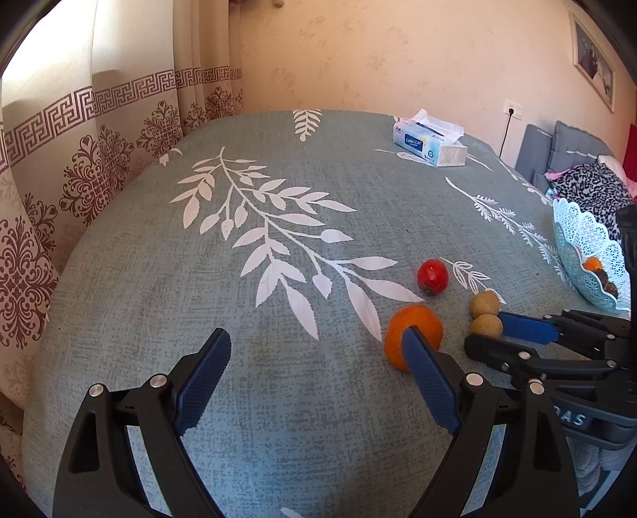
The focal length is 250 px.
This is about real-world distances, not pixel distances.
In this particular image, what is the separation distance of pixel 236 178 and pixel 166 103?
1.076 ft

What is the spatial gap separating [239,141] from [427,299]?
0.399 meters

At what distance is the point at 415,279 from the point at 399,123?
36.4cm

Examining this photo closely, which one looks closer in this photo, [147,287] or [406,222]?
[147,287]

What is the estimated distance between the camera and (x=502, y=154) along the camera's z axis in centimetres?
111.1

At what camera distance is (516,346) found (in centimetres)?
10.2

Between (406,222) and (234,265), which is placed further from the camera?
(406,222)

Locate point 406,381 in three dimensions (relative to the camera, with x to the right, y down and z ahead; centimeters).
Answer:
(5.5, 7.2, 12.9)

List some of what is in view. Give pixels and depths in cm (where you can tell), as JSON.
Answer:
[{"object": "light blue basket", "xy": [585, 247]}, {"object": "orange", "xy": [418, 318], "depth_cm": 12.9}]

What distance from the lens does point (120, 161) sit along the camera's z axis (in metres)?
0.341

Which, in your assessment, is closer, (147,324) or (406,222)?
(147,324)

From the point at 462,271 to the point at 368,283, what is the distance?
0.096 m

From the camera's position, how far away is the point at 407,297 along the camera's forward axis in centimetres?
17.7

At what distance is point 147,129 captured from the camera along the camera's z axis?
367 millimetres

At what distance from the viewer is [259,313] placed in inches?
6.37

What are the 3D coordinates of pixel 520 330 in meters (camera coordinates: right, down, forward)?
(0.158, 0.051, 0.134)

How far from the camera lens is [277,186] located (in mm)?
280

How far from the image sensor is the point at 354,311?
16.6 centimetres
